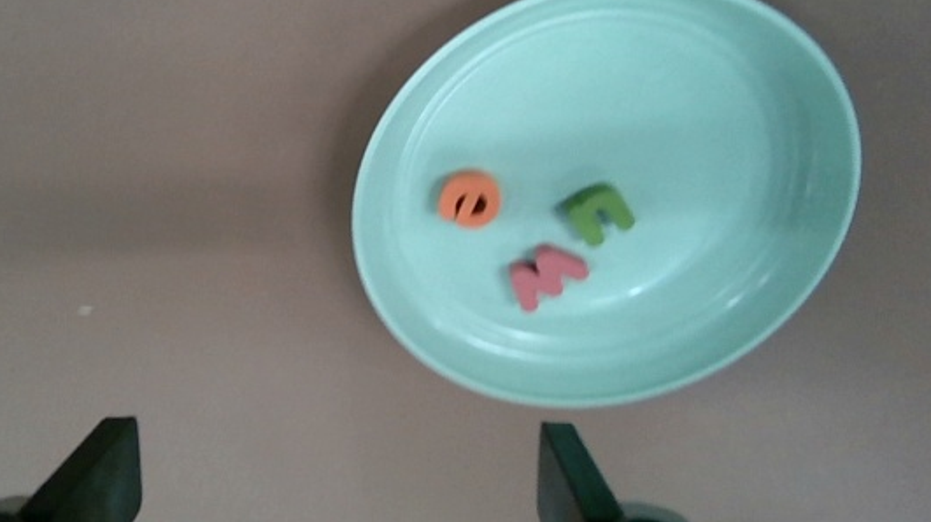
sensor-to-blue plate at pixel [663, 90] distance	26 cm
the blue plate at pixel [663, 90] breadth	20 cm
